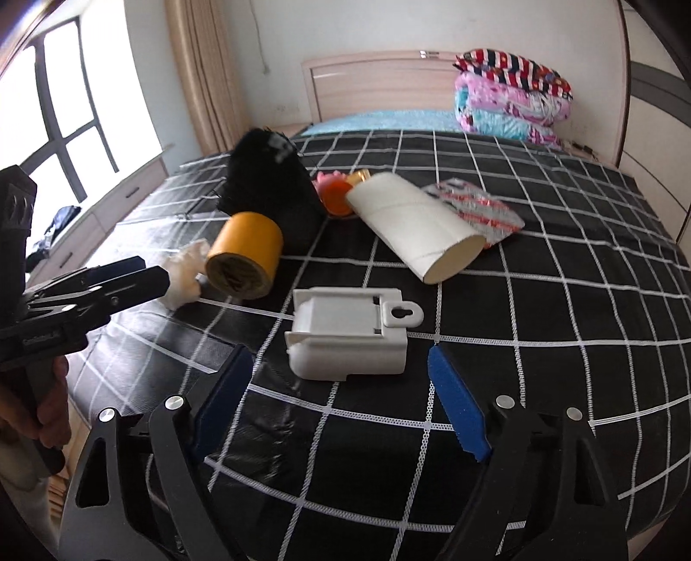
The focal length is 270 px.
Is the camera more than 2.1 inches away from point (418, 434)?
Yes.

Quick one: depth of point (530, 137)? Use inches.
39.7 inches.

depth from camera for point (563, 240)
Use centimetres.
16.8 centimetres.

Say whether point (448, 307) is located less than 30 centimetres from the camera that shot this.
Yes.

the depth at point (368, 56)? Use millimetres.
1298 millimetres.

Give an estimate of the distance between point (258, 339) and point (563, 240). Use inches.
9.9 inches.

